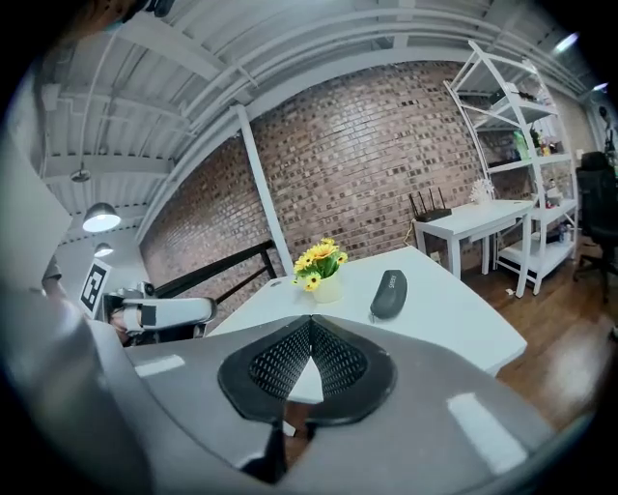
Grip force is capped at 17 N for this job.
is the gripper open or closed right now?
Fingertips closed together

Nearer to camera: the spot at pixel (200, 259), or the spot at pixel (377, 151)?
The spot at pixel (377, 151)

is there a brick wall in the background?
Yes, a brick wall runs behind the tables.

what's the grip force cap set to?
The grip force cap is 17 N.

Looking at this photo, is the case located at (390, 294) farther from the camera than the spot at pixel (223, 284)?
No

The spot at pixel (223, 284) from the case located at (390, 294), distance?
2.26 metres

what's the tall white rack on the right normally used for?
It's used for storing and displaying things on its shelves.

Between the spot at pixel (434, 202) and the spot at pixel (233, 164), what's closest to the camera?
The spot at pixel (434, 202)

